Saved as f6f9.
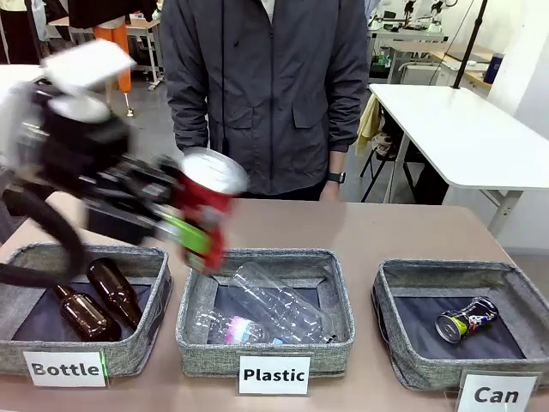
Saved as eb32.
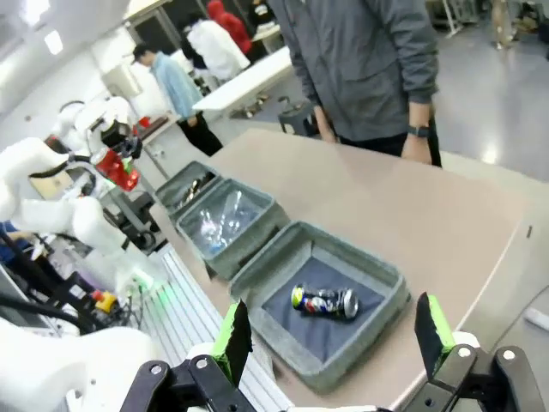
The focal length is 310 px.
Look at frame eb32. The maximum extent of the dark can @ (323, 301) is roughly 0.120 m.
